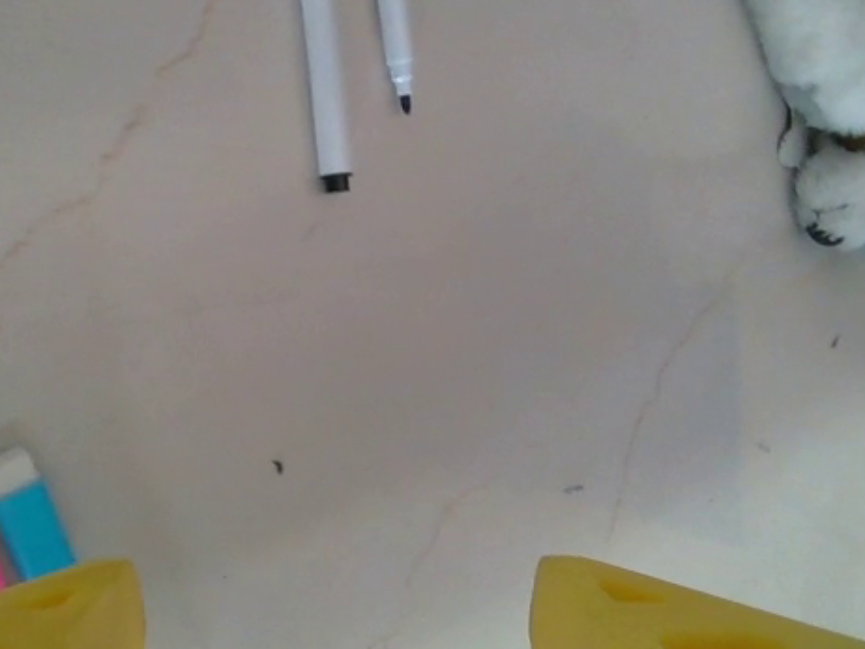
required vertical gripper shift to the white plush toy at pixel <849, 42>, wrist frame - up by 41 mm
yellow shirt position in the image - no yellow shirt visible
